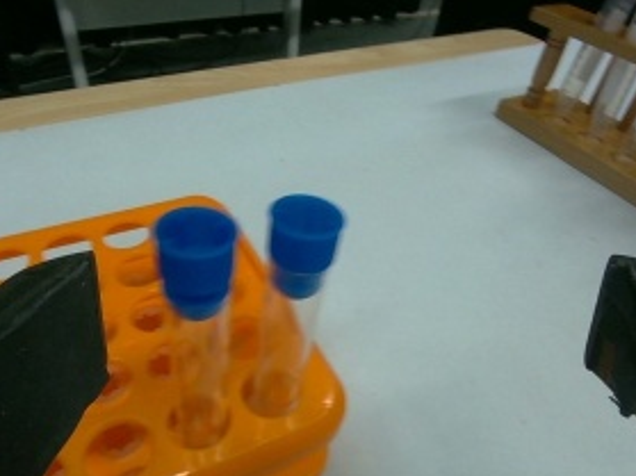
- width (the blue cap seen at (197,233)): 14 millimetres
- viewer distance to the blue cap seen at (197,233): 98 millimetres
